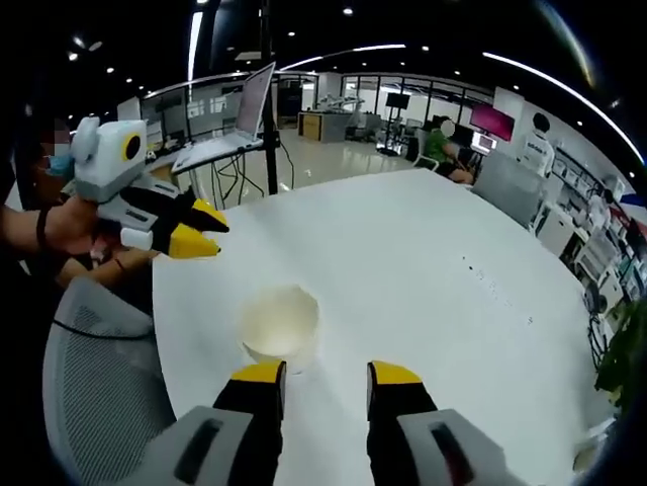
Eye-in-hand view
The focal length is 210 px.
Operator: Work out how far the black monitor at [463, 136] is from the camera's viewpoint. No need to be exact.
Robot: about 2.81m
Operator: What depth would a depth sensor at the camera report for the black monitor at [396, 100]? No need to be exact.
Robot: about 2.83m
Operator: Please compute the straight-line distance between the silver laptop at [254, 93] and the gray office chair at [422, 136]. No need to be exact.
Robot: about 2.05m
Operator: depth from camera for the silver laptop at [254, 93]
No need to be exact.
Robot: about 0.48m
